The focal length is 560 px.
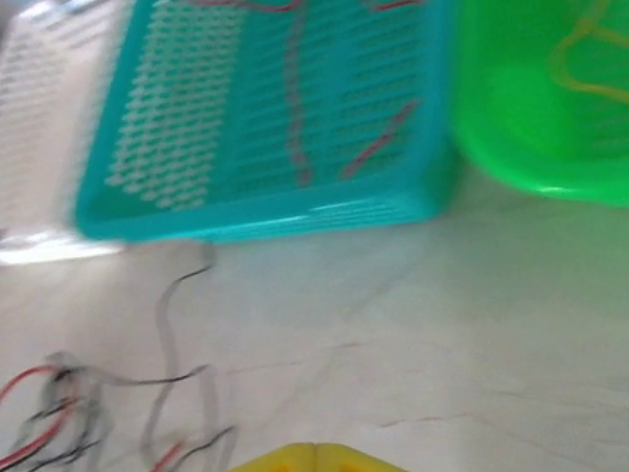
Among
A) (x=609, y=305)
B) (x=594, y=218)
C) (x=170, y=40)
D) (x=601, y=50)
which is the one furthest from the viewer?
(x=170, y=40)

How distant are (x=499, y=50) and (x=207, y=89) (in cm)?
26.2

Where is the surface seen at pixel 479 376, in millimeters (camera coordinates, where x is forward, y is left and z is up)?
(293, -88, -75)

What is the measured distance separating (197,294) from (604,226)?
11.20 inches

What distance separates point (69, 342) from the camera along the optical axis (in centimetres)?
49.6

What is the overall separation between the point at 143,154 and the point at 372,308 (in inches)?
8.04

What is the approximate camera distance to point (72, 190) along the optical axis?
37.7 centimetres

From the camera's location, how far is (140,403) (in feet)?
1.373

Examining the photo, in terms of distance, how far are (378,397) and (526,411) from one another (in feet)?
0.272

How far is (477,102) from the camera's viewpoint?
247 mm

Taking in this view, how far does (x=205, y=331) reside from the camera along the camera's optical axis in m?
0.411

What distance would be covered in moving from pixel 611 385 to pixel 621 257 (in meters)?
0.064

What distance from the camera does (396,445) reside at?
0.992 feet

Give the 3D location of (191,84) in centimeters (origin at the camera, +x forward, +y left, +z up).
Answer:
(45.3, 9.9, 12.2)

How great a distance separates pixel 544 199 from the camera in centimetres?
31.1

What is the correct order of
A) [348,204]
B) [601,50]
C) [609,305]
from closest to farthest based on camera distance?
1. [348,204]
2. [609,305]
3. [601,50]

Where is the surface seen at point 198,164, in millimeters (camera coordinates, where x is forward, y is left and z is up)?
(445, 92, 57)

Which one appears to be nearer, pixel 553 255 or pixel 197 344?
pixel 553 255

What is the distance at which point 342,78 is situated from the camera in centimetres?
42.6

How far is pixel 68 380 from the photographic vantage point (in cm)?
47.7

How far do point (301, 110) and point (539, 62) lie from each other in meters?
0.182

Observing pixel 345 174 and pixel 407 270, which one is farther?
pixel 345 174

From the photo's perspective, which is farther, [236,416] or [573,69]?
[236,416]
